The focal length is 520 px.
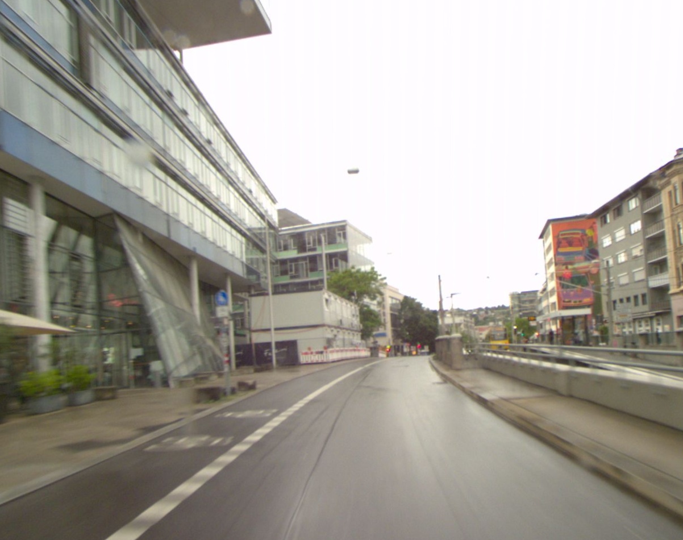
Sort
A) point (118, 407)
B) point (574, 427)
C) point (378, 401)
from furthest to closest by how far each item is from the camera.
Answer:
point (118, 407), point (378, 401), point (574, 427)

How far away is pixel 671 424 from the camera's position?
6.24 meters

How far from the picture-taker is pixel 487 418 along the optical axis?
9.79m

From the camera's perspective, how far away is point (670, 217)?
50.9m

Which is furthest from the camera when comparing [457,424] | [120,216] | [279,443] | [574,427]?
[120,216]

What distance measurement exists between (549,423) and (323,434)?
12.4ft

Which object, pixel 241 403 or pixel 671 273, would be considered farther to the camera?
pixel 671 273

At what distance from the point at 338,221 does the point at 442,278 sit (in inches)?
1538

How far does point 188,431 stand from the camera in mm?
9812

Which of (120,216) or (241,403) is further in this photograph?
(120,216)

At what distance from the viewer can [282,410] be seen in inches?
475

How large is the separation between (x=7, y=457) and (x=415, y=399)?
8.63 meters

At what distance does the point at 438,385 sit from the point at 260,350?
25768 millimetres

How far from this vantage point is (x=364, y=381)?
62.1 ft

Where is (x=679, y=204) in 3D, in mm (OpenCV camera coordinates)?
(30818, -5716, 47380)

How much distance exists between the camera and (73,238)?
79.3 ft

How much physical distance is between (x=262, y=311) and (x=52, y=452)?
33036 millimetres

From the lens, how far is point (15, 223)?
838 inches

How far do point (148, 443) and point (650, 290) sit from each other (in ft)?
193

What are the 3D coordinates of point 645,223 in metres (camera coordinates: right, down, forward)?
(32.71, -4.74, 55.84)

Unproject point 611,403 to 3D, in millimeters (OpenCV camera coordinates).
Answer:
(4300, 2127, 7900)

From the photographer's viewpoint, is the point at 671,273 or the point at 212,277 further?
the point at 671,273

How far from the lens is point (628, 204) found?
59.8 m
